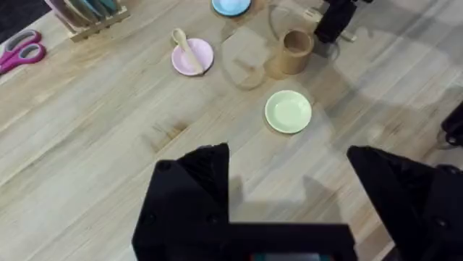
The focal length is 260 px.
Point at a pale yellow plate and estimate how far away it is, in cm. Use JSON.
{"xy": [289, 112], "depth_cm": 46.0}
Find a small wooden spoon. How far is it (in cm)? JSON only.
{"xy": [186, 49], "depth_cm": 50.3}
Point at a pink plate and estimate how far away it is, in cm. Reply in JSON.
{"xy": [202, 59], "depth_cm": 49.9}
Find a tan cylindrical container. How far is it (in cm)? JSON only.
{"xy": [295, 50], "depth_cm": 47.8}
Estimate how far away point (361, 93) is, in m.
0.468
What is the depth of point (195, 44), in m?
0.506
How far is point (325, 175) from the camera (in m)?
0.429
